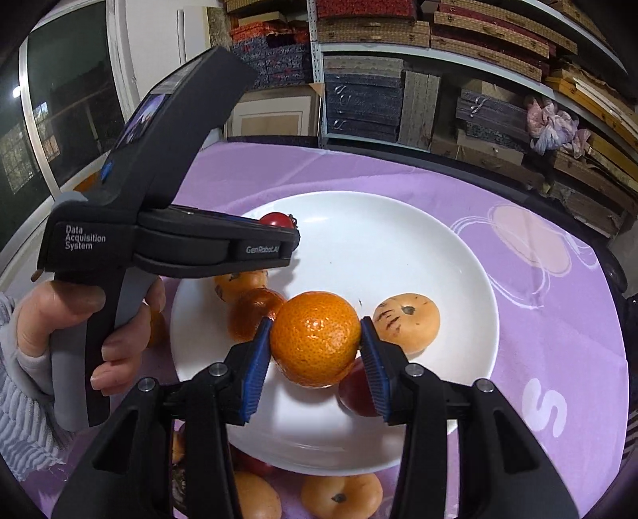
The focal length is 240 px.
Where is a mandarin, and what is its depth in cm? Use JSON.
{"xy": [315, 332], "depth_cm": 10.1}
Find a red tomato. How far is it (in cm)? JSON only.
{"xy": [273, 216], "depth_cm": 20.4}
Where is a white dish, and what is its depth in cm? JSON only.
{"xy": [366, 249], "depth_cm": 23.7}
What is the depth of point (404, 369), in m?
0.07
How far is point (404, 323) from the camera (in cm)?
14.1
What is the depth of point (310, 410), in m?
0.14
